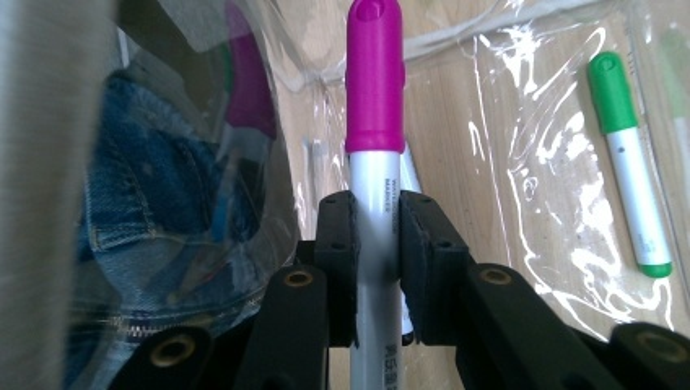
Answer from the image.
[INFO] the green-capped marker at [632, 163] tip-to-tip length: 5.3 inches
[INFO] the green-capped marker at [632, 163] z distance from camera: 8.0 inches
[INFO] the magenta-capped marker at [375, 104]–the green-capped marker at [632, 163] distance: 7.4 inches
